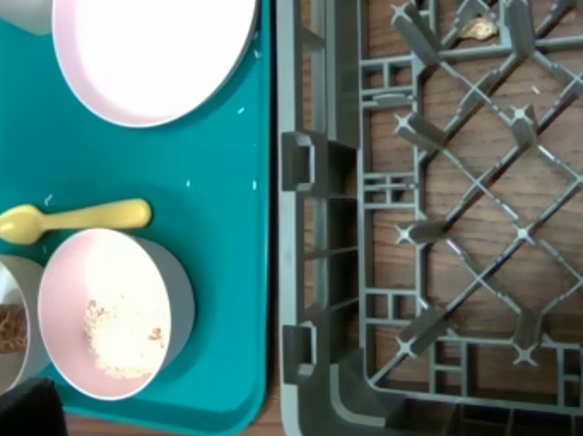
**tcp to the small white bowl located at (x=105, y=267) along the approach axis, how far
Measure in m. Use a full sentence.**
Along the tool axis, the small white bowl located at (x=105, y=267) sits beyond the tool tip by 0.283 m.

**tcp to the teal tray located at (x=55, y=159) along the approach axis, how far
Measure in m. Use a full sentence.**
Along the tool axis, the teal tray located at (x=55, y=159) sits beyond the tool tip by 0.367 m.

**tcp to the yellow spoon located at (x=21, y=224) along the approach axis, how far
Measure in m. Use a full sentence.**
Along the tool axis, the yellow spoon located at (x=21, y=224) sits beyond the tool tip by 0.335 m.

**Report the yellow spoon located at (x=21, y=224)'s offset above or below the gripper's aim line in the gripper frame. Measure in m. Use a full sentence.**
The TCP, moving up or down in gripper coordinates to center on the yellow spoon located at (x=21, y=224), needs to go 0.133 m down.

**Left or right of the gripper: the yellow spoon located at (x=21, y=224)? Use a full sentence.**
In the photo, the yellow spoon located at (x=21, y=224) is found to the left of the gripper.

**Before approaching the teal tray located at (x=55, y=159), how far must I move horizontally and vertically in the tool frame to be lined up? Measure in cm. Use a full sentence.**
To center the teal tray located at (x=55, y=159) on the tool axis, the gripper moves 23.1 cm to the left and 8.7 cm down.

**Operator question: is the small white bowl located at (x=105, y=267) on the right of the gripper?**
no

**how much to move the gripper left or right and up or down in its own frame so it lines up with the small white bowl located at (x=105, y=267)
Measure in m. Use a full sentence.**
The in-plane displacement from the gripper axis to the small white bowl located at (x=105, y=267) amounts to 0.167 m to the left and 0.142 m down.

